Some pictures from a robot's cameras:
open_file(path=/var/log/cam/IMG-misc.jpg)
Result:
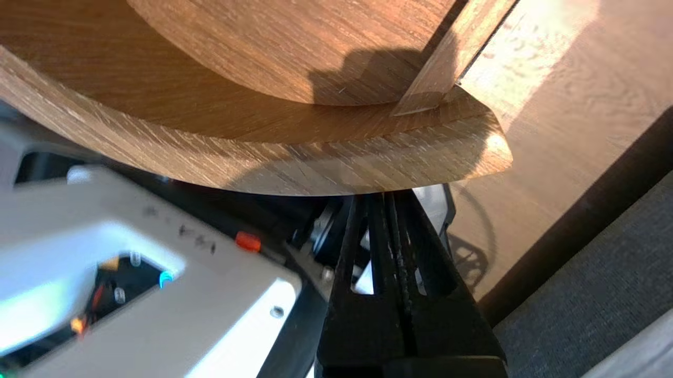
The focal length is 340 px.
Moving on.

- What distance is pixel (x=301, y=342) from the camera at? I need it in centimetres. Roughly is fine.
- Roughly 26 centimeters
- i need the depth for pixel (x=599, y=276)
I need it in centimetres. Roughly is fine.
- Roughly 54 centimeters
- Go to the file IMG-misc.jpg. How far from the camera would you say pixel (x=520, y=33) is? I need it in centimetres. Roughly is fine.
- Roughly 57 centimeters
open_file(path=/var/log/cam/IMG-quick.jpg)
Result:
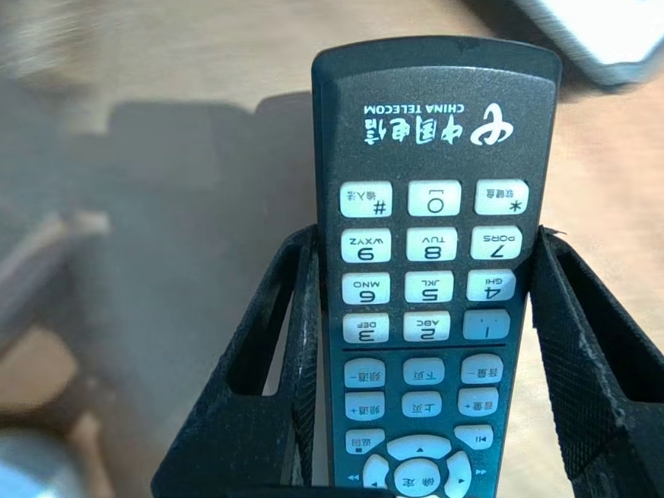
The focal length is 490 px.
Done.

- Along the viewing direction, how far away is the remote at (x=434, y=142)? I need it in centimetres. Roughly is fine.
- Roughly 10 centimeters
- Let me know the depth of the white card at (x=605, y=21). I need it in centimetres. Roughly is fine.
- Roughly 13 centimeters
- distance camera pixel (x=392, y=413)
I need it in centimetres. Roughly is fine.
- Roughly 11 centimeters
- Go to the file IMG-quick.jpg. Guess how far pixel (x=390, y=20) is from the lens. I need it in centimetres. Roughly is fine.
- Roughly 16 centimeters
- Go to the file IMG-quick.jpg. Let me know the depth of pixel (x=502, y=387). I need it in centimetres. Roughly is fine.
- Roughly 11 centimeters
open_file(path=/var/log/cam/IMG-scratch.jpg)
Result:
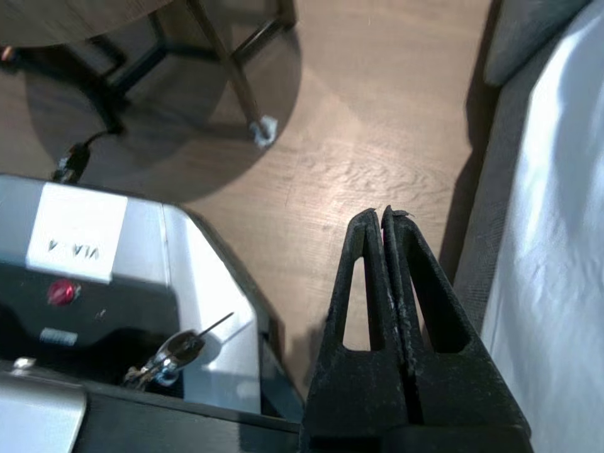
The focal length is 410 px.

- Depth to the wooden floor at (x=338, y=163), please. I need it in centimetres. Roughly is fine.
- Roughly 68 centimeters
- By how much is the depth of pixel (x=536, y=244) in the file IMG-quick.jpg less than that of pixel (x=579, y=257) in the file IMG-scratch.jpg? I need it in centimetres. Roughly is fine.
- 16 centimeters
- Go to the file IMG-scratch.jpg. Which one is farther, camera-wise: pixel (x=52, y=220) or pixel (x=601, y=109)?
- Pixel (x=52, y=220)
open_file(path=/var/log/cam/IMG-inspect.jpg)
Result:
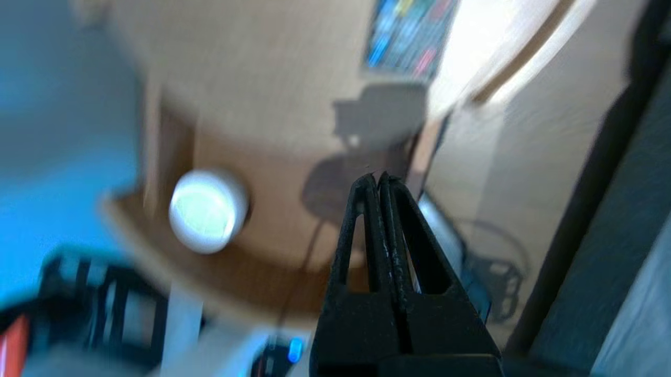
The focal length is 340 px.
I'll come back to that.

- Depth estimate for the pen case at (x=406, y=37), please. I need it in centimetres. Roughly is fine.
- Roughly 23 centimeters
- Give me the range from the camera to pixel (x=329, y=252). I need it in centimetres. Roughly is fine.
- Roughly 41 centimeters
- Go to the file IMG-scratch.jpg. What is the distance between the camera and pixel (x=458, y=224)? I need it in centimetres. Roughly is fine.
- Roughly 65 centimeters
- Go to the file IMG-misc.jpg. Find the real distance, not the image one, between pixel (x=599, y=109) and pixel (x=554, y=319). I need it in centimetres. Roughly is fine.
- Roughly 36 centimeters
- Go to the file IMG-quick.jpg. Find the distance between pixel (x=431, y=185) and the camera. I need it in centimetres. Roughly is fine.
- Roughly 10 centimeters
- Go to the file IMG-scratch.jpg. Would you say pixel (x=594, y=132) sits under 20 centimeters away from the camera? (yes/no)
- No
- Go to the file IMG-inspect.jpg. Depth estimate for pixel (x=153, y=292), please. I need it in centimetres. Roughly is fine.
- Roughly 48 centimeters
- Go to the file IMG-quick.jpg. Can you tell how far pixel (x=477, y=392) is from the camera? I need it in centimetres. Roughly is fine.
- Roughly 11 centimeters
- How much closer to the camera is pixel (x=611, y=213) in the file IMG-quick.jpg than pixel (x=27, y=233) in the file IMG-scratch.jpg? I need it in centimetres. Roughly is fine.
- 36 centimeters
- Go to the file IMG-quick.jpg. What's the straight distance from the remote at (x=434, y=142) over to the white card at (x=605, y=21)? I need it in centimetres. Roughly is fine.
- Roughly 8 centimeters
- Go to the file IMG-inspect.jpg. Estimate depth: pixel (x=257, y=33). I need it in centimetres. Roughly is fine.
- Roughly 24 centimeters
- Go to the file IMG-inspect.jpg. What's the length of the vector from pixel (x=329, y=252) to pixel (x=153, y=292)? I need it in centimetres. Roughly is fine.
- Roughly 27 centimeters
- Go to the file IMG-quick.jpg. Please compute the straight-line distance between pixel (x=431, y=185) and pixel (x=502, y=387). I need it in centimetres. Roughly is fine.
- Roughly 5 centimeters
